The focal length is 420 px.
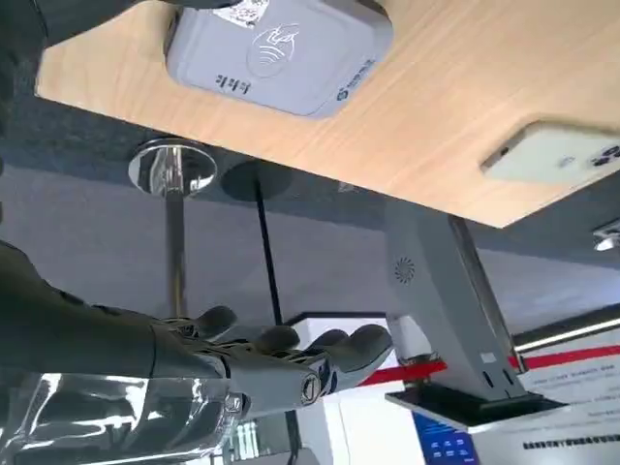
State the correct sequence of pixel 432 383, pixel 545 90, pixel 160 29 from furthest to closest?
pixel 432 383 > pixel 545 90 > pixel 160 29

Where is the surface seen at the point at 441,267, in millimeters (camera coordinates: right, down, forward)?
(414, 113, 1358)

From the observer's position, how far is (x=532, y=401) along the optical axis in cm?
121.2

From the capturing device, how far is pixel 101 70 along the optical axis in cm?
25.9

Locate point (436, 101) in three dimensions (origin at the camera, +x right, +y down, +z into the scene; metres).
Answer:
(0.103, -0.108, 0.351)

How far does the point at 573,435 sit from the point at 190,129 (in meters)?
5.729

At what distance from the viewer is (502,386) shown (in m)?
1.207

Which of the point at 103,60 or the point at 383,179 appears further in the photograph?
the point at 383,179

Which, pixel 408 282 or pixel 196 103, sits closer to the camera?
pixel 196 103

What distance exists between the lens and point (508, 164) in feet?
1.458

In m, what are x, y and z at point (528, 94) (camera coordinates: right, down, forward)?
(0.186, -0.118, 0.368)

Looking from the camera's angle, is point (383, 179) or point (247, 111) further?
point (383, 179)

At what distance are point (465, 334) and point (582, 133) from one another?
37.51 inches

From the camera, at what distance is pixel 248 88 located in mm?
265

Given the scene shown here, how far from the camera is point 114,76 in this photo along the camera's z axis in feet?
0.870

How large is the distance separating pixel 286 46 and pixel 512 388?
1262mm

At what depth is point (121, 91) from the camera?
0.911ft

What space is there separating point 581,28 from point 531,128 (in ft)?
0.346

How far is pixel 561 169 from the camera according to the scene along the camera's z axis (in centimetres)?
47.9

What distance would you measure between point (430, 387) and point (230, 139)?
1209 mm

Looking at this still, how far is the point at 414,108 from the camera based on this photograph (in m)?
0.354

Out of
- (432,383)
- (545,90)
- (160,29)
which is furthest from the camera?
(432,383)

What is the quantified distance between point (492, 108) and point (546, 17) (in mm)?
87
